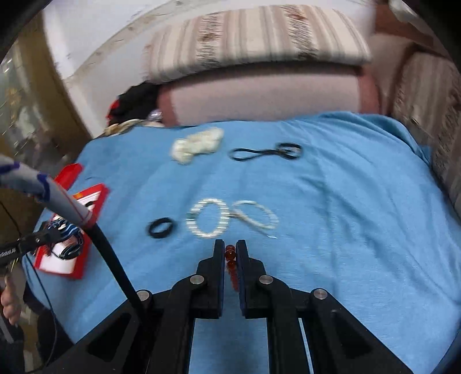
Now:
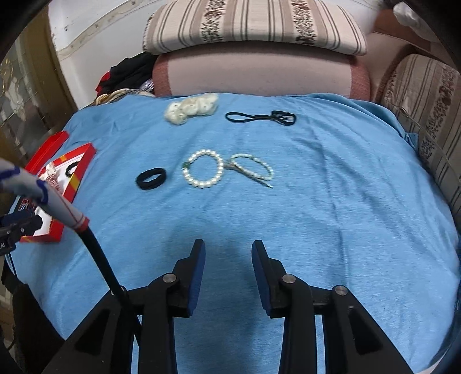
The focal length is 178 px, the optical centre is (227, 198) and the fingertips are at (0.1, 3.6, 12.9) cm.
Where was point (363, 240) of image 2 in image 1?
[359, 288]
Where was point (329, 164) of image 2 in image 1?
[332, 206]
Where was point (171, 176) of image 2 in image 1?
[177, 226]
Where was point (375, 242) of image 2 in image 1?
[372, 289]
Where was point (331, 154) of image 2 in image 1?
[335, 195]
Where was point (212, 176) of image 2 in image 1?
[216, 227]
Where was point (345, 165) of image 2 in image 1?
[349, 207]
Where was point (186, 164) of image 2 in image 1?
[192, 215]
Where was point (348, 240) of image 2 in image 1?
[344, 290]
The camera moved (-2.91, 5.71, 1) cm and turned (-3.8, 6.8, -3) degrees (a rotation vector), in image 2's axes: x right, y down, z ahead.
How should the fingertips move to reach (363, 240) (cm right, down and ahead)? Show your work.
In image 1: (359, 288)
Lens distortion: too large to triangulate
Depth by eye ≈ 16.7 cm
Right of the camera ≈ 16.7 cm
Down from the camera ≈ 5.1 cm
From the fingertips = (right, down, depth) − fingertips = (16.7, 5.1, 16.7) − (0.1, 3.6, 12.9) = (16.6, 1.5, 3.8) cm
Would closing now pinch that exact spot? no
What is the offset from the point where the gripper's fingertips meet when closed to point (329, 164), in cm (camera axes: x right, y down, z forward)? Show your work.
In image 1: (332, 206)
Lens distortion: too large to triangulate
Depth by eye ≈ 24.5 cm
Right of the camera ≈ 16.1 cm
Down from the camera ≈ -5.4 cm
From the fingertips = (right, down, depth) − fingertips = (16.1, -5.4, 24.5) − (0.1, 3.6, 12.9) = (16.0, -9.0, 11.6) cm
Would closing now pinch that exact spot? no
